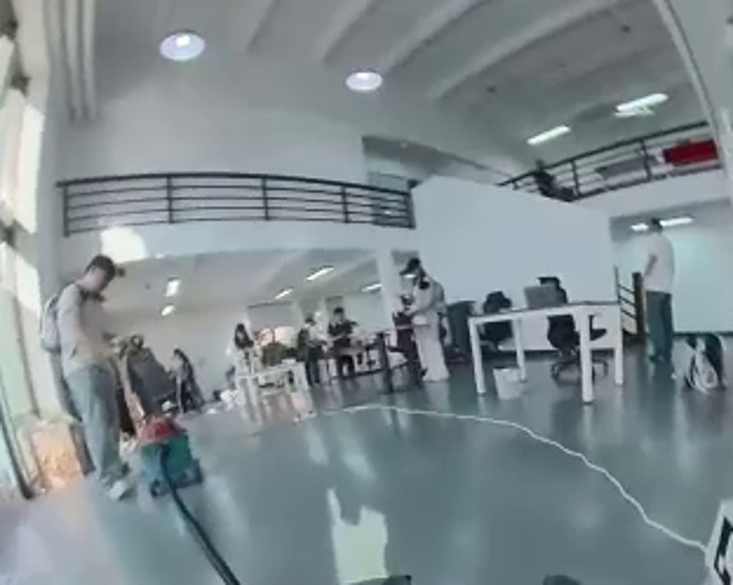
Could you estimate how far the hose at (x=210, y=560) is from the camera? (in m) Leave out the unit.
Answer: 1.14
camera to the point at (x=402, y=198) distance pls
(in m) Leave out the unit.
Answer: 8.34
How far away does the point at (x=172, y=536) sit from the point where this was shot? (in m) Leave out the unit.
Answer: 1.39
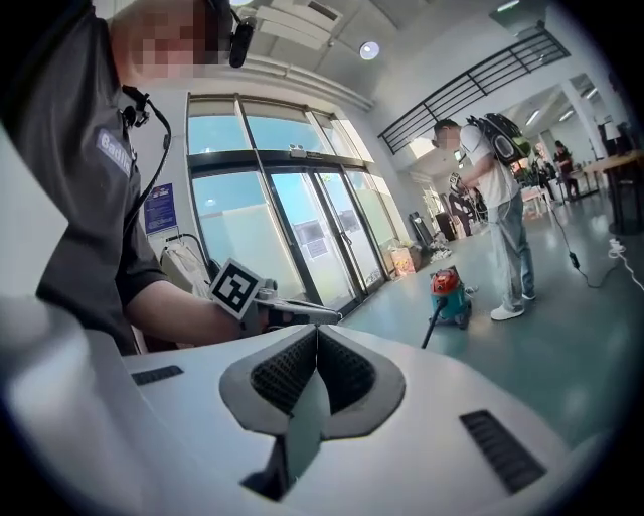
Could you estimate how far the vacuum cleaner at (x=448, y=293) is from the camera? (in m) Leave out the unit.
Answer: 0.99
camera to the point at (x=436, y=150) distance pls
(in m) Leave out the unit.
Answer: 2.99
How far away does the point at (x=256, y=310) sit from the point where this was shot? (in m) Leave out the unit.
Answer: 0.19
